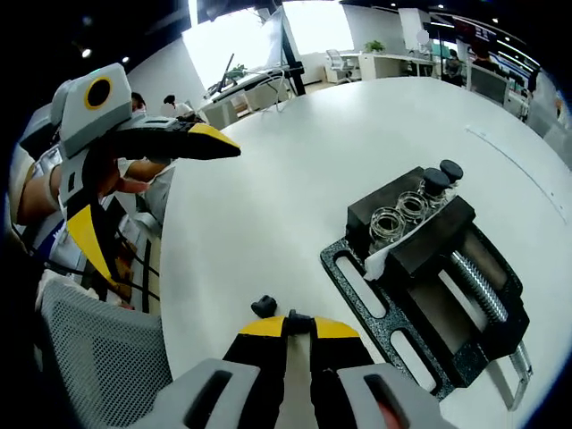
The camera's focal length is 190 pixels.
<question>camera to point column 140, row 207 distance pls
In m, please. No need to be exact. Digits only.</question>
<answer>0.75</answer>
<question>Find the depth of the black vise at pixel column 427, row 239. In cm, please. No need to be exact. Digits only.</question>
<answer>8</answer>
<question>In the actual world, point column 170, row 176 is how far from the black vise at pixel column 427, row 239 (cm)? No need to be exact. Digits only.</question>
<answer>98</answer>
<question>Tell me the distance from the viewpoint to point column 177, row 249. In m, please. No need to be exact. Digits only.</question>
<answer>0.21</answer>
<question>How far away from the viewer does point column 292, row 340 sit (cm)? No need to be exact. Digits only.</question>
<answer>11</answer>
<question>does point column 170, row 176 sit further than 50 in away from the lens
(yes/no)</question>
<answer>no</answer>
